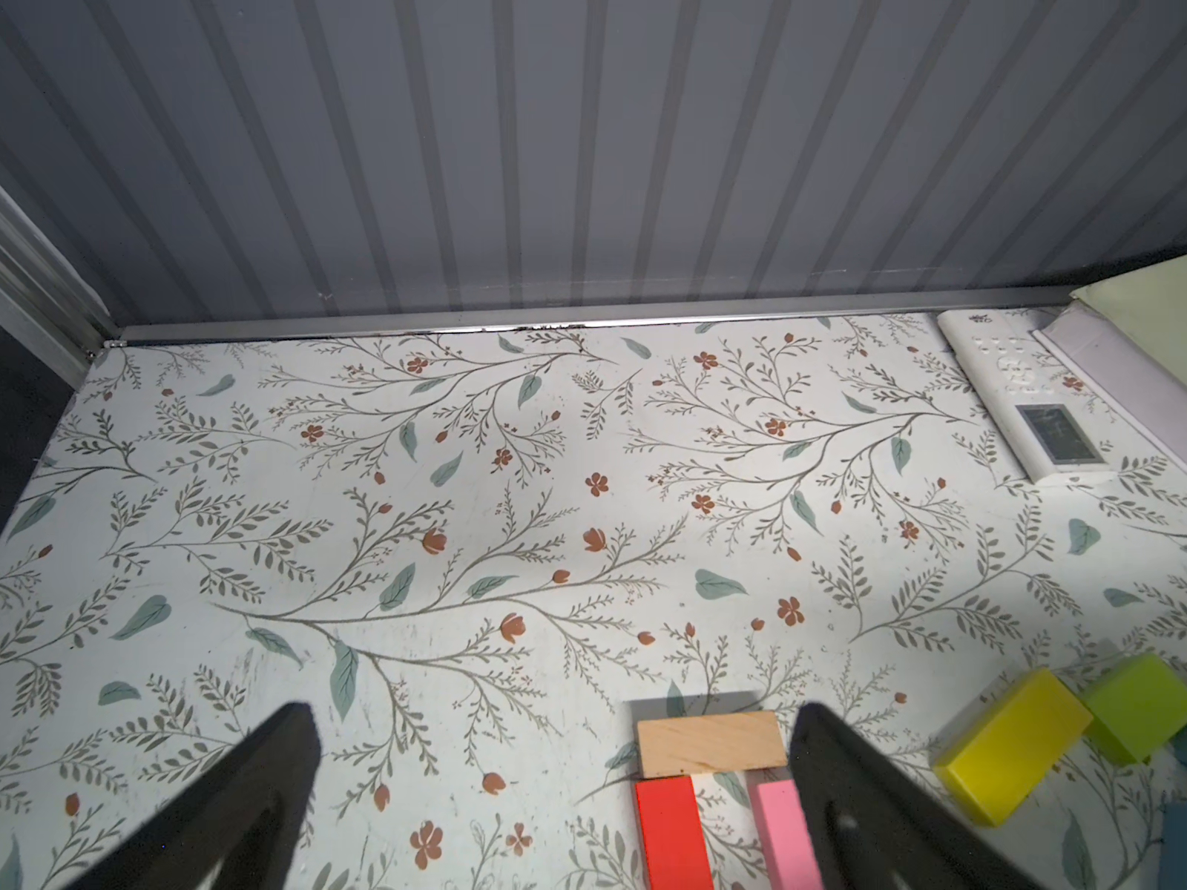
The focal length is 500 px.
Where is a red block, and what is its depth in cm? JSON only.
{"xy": [673, 842], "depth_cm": 23.6}
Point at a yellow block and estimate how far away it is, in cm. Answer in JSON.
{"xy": [1004, 755], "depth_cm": 25.9}
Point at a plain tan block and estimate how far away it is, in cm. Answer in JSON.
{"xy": [722, 743], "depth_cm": 25.9}
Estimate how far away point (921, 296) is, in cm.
47.9
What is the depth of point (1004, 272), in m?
0.487
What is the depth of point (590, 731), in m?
0.274
